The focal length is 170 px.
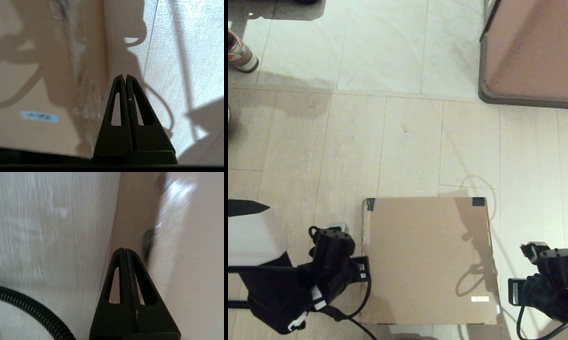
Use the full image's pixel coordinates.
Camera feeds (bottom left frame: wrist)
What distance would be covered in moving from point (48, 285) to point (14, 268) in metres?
0.062

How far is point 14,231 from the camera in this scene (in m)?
0.237

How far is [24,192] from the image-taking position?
21.6 centimetres

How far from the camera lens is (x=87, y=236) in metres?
0.265

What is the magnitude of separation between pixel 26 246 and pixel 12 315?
0.523ft

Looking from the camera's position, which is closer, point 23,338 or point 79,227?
point 79,227

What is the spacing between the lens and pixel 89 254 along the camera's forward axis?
0.928ft

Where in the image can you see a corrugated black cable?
(23,305)

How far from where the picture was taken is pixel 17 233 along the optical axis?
9.44 inches

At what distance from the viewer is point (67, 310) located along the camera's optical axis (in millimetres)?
335

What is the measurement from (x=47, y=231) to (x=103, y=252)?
9.7 centimetres

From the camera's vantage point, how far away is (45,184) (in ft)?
0.712

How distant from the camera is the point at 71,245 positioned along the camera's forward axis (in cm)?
26.7

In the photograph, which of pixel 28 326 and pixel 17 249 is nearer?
pixel 17 249

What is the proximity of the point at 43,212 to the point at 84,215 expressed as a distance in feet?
0.185

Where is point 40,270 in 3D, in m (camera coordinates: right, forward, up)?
(-0.121, 0.277, -0.024)

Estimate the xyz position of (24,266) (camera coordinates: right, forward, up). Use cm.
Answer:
(-14.3, 26.7, -1.7)
